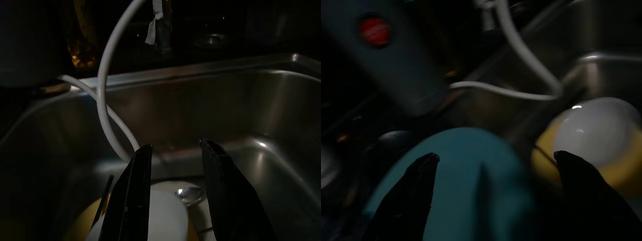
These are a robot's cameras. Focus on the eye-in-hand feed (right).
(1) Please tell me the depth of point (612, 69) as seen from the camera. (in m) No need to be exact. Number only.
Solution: 0.54
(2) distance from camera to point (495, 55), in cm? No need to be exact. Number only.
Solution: 45
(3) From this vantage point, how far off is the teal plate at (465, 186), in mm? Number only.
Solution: 175
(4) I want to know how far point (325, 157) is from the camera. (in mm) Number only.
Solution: 370
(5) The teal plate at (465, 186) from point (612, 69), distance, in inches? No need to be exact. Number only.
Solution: 22
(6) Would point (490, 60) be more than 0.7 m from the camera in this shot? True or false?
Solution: False
